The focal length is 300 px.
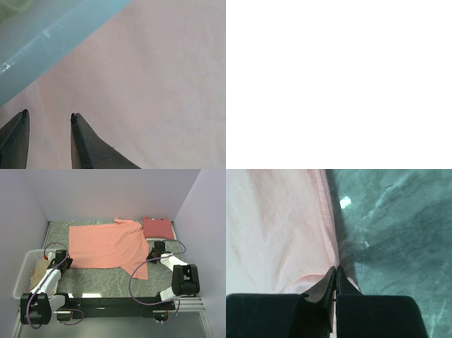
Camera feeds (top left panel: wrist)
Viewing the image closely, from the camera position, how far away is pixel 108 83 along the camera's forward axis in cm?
24.8

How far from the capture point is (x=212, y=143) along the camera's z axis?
392 millimetres

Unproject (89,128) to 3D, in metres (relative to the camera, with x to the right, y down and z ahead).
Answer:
(-0.009, 0.017, 0.118)

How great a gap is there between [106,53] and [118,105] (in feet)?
0.168

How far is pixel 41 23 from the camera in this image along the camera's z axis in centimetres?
9.1

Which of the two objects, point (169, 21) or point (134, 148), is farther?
point (134, 148)

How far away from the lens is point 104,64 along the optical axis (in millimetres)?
238

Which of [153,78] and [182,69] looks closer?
[153,78]

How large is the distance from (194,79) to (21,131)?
0.243 m

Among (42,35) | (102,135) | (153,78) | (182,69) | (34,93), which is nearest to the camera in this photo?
(42,35)

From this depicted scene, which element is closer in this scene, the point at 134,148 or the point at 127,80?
the point at 127,80

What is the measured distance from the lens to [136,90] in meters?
0.272

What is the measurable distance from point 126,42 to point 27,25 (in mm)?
163

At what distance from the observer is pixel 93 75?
9.23 inches

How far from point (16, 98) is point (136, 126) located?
0.129 m

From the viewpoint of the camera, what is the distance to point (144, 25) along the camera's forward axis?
0.837ft

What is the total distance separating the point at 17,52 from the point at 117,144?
7.99 inches

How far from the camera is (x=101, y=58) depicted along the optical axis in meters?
0.235

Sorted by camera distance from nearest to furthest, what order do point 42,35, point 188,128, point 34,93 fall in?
point 42,35
point 34,93
point 188,128

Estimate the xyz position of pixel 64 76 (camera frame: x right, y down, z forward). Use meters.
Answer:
(-0.035, -0.006, 0.217)

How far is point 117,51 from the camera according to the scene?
24.3 centimetres

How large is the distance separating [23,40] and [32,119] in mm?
131

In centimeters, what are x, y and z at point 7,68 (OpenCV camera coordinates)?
(-3.1, -0.5, 8.5)
